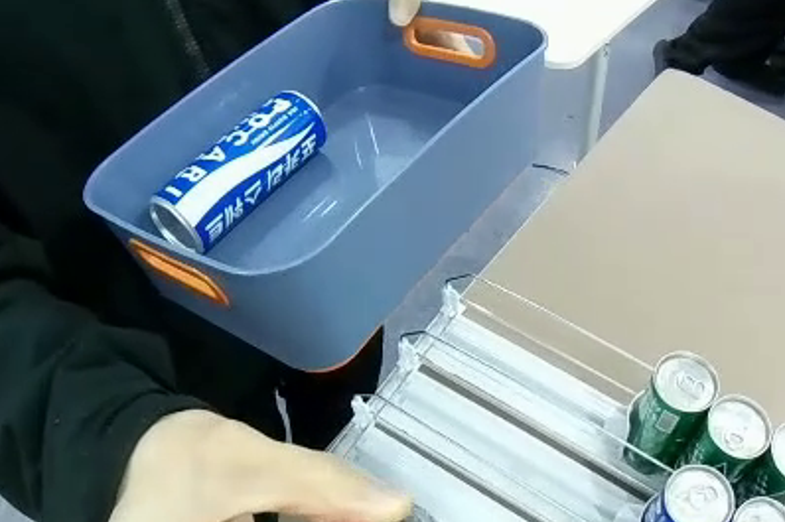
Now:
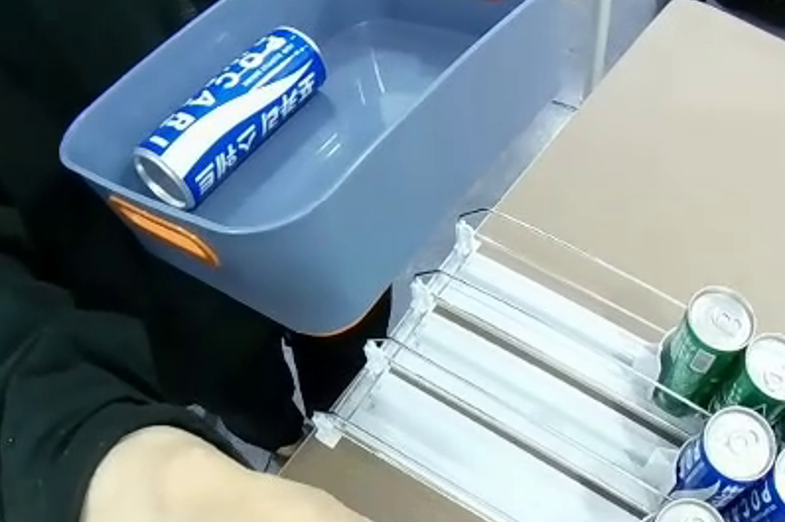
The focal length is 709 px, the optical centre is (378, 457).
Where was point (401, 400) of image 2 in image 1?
[384, 453]
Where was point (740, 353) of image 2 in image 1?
[703, 414]
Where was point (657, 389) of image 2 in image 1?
[627, 448]
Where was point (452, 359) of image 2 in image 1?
[434, 416]
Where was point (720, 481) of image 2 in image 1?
out of view
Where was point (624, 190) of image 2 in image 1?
[604, 257]
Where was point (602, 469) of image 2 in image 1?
out of view
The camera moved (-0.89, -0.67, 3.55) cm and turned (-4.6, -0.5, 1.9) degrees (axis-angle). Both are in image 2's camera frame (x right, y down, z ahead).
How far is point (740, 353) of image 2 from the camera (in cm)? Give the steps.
Same point in image 1: (703, 414)
Lens distortion: too large to triangulate
Estimated depth: about 45.8 cm
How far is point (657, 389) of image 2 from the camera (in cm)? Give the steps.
Same point in image 1: (627, 448)
Lens distortion: too large to triangulate
Estimated depth: about 56.4 cm
